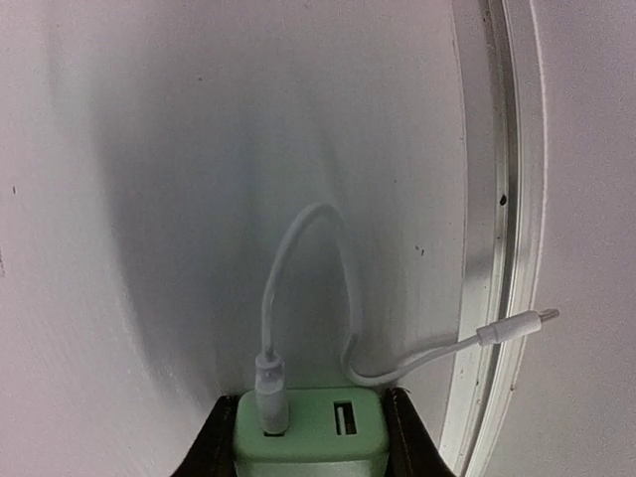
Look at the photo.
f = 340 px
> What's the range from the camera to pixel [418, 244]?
around 3.3 inches
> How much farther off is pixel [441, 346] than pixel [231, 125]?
around 0.9 inches
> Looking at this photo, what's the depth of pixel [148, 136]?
around 2.8 inches
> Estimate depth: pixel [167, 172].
around 2.9 inches
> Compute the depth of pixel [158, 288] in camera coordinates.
around 3.3 inches
